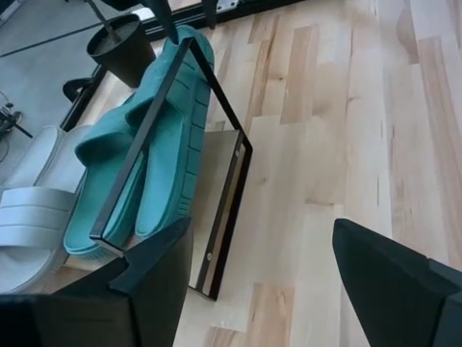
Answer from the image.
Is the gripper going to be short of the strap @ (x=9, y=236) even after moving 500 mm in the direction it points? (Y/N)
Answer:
N
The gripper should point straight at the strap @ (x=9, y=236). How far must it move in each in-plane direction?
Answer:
271 mm to the left, 130 mm down
